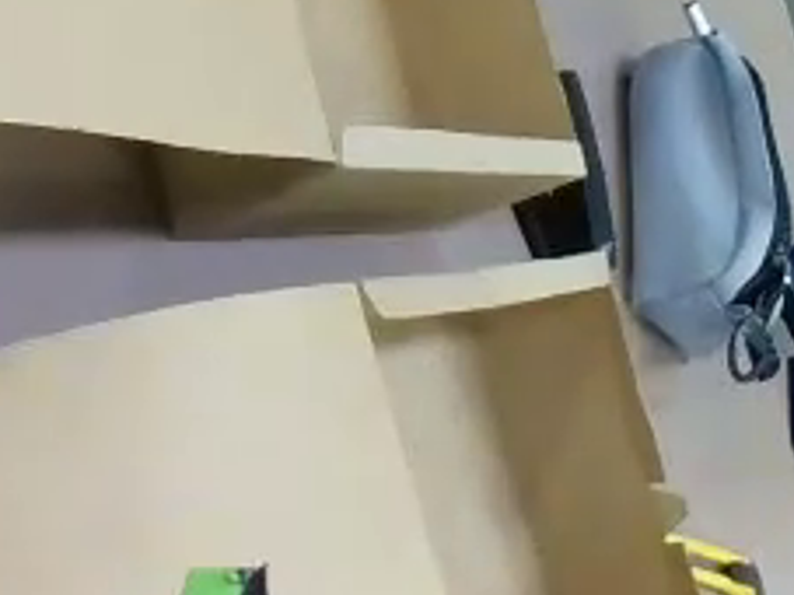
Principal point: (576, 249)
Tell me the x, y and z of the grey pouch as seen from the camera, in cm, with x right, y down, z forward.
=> (7.7, -1.2, 75.3)
